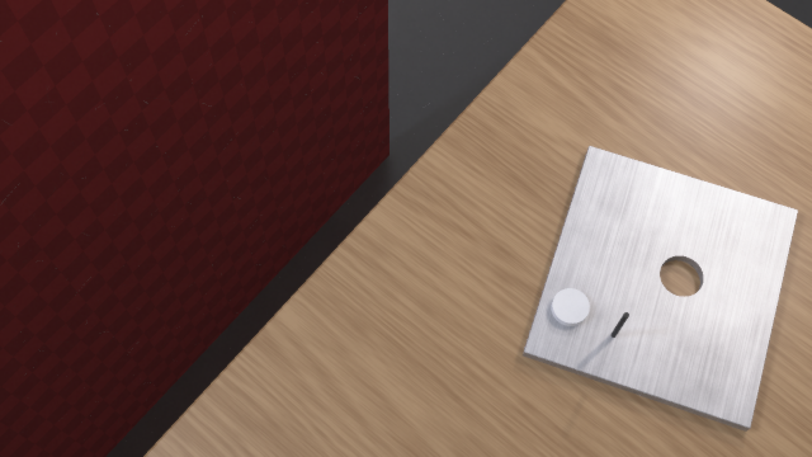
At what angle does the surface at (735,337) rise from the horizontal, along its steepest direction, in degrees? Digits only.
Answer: 0
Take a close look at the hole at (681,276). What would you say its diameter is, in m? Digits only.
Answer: 0.03
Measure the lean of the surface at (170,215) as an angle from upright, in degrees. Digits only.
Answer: 0
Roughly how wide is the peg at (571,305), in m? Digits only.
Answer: 0.03
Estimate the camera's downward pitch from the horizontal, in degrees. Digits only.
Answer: 67
